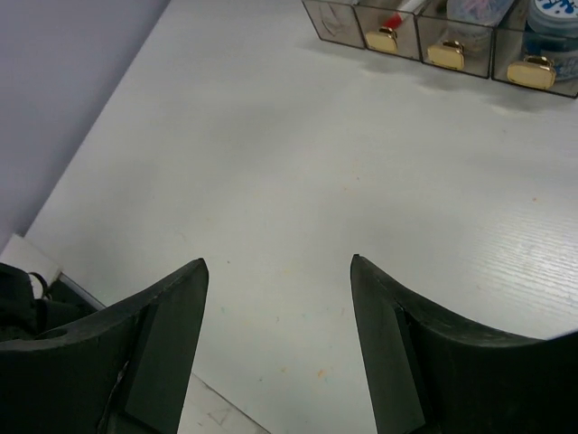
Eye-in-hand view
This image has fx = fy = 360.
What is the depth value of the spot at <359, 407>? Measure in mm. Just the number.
305
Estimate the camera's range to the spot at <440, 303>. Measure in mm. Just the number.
310
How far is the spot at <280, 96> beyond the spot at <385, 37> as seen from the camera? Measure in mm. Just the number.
96
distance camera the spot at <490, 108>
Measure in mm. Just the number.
356
